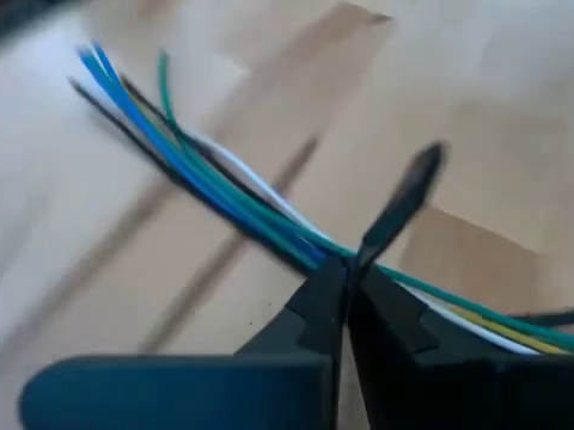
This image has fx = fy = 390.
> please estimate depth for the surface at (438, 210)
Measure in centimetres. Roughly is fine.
It's about 14 centimetres away.
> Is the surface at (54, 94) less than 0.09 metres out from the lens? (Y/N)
N
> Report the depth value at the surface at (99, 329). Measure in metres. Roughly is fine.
0.11 metres.
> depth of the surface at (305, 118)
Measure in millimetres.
Looks like 159 millimetres.
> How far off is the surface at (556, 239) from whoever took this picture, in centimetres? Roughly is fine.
I'd say 13 centimetres.
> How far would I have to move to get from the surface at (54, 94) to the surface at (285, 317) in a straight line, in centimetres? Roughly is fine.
Around 14 centimetres.
